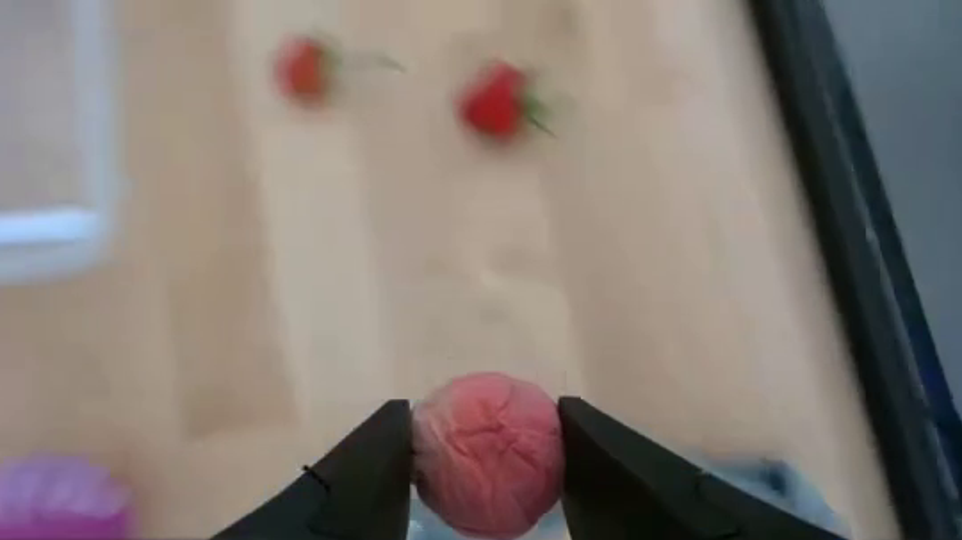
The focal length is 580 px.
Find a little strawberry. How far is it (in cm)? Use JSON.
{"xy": [501, 107], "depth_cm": 27.8}
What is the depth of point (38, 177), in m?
0.251
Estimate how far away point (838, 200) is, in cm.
32.0
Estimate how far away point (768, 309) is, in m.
0.315
